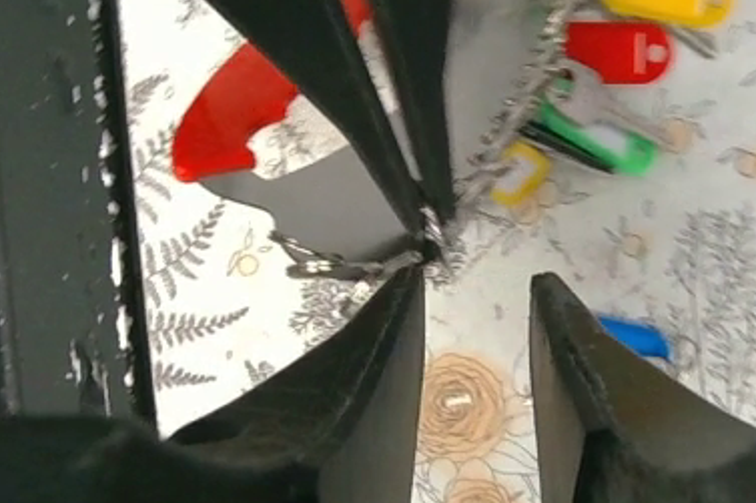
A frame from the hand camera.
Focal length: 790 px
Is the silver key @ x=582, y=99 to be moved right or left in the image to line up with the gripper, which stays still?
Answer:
Left.
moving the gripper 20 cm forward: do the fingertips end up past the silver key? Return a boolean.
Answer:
True
